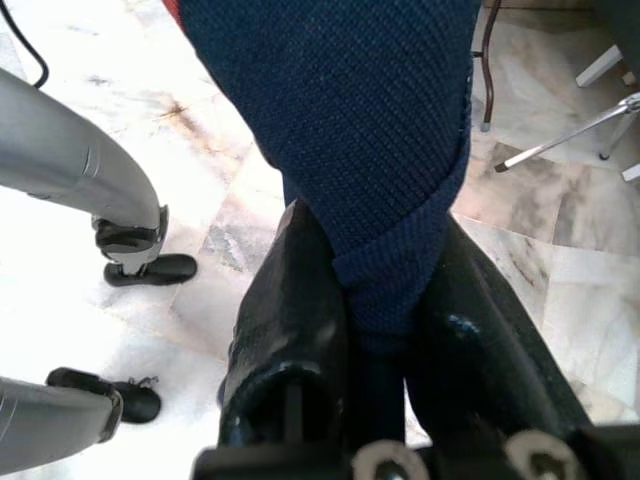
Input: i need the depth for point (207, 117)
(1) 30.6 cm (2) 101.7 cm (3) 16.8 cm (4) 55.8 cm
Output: 2
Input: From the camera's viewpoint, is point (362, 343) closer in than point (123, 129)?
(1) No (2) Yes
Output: 2
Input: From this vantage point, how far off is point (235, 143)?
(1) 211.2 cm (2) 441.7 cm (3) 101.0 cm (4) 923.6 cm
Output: 3
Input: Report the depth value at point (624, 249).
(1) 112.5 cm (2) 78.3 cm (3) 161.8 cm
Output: 1
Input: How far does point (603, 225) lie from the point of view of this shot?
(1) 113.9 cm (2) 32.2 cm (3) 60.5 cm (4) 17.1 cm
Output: 1
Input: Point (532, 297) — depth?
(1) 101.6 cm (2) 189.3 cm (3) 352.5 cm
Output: 1
